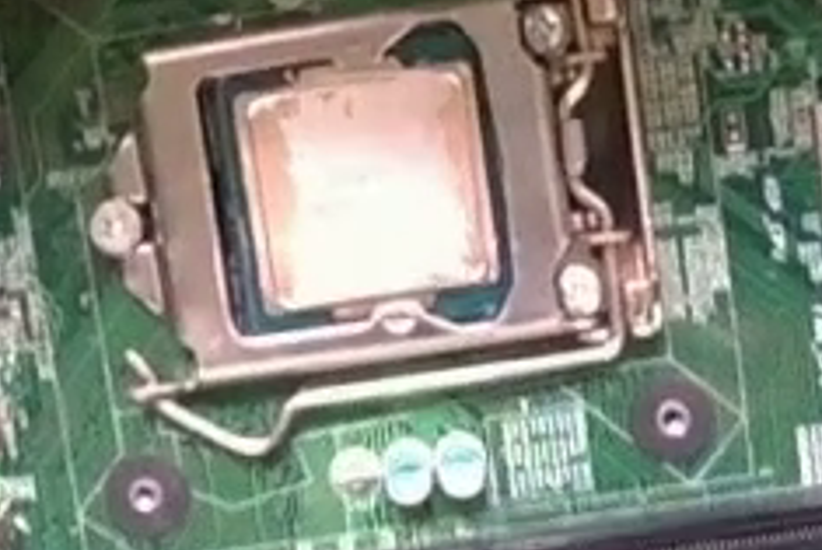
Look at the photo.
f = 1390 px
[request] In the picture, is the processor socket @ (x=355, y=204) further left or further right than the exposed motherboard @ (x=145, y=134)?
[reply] right
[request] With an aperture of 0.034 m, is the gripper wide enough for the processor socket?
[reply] No
